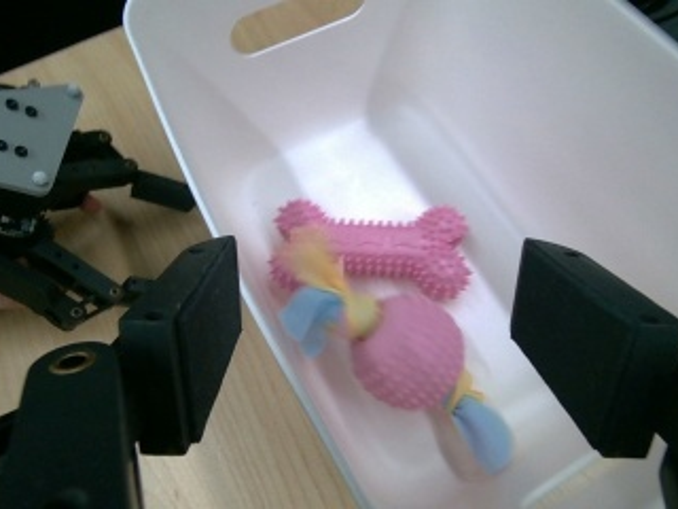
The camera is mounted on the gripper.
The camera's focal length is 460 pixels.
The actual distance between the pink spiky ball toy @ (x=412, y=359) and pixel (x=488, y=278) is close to 0.093 metres.
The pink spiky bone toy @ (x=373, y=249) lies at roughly 0.263 metres from the camera.
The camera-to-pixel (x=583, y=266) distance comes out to 0.086 metres.
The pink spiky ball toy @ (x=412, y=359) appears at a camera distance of 0.220 metres.
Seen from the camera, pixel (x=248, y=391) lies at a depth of 0.265 metres.
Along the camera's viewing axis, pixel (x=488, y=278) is 0.284 metres out.
